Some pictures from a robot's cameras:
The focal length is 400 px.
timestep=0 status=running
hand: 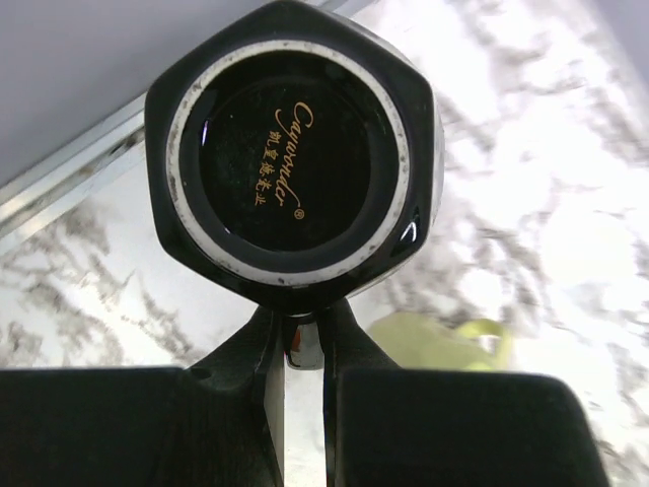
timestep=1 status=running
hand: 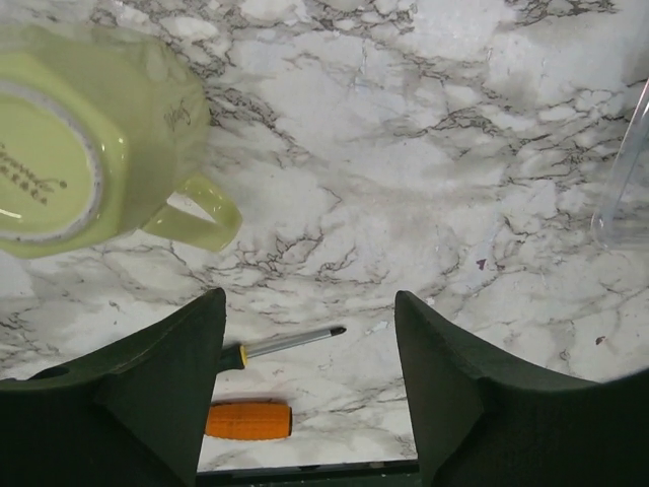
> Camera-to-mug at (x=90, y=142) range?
approx. 11.4cm
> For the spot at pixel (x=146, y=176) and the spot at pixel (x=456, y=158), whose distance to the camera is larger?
the spot at pixel (x=456, y=158)
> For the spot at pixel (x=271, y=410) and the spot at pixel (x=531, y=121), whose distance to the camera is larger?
the spot at pixel (x=271, y=410)
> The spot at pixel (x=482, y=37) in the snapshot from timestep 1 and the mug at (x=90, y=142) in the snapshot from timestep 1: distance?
approx. 21.0cm
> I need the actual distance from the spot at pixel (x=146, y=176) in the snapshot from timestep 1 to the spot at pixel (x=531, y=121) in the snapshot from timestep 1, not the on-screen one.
approx. 22.9cm
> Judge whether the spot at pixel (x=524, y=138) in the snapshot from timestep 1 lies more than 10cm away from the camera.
yes
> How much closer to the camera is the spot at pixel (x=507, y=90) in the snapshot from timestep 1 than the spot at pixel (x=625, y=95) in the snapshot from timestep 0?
16.0cm
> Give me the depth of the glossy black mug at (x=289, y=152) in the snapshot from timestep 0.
approx. 9.3cm
